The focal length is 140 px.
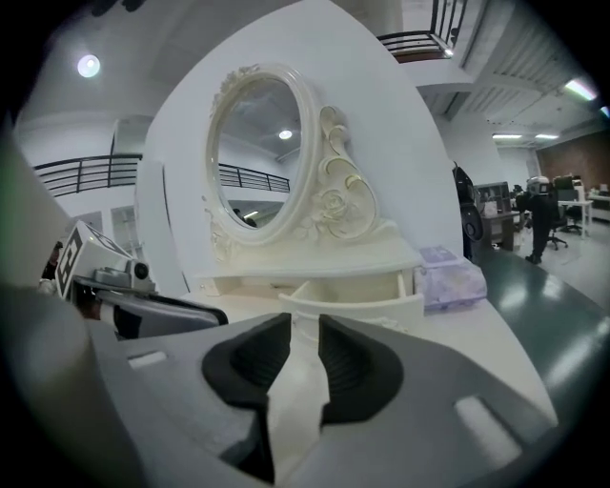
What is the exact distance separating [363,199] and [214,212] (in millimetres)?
559

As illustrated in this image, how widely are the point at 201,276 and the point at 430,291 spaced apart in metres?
0.647

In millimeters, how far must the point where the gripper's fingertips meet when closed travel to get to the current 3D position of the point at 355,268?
109

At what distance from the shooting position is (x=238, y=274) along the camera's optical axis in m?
0.350

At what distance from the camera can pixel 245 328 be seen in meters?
0.072

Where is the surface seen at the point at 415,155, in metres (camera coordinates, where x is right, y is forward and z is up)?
(0.231, 0.234, 0.188)

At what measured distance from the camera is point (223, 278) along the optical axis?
1.541ft

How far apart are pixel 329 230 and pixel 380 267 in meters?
0.173

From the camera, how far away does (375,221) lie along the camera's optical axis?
275 mm

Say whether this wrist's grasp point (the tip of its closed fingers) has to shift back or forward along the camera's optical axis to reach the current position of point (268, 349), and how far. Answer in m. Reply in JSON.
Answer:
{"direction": "back", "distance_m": 0.029}

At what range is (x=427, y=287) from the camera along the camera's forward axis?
0.515 feet

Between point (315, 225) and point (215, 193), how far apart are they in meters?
0.469

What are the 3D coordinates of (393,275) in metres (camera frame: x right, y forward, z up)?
(0.121, 0.181, -0.045)

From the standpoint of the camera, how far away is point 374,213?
272 millimetres

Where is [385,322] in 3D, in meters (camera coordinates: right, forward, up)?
(0.077, 0.120, -0.077)

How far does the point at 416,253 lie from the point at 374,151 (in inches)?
9.26

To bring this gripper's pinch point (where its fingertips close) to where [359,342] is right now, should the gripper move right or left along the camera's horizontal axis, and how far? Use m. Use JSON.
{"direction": "right", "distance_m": 0.034}

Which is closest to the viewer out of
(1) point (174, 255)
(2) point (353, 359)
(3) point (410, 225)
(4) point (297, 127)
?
(2) point (353, 359)

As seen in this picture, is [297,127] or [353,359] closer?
[353,359]

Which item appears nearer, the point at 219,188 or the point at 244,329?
the point at 244,329

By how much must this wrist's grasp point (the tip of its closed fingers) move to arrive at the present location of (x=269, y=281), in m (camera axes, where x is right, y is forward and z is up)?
(-0.114, 0.343, -0.069)

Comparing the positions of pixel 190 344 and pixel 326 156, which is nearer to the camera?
pixel 190 344

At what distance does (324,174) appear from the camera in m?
0.302

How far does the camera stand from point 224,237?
0.534 m

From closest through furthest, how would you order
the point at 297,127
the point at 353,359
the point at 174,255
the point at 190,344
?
the point at 190,344 → the point at 353,359 → the point at 297,127 → the point at 174,255

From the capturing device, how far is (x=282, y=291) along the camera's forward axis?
40.0 centimetres

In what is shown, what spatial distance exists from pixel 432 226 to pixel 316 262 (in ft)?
0.859
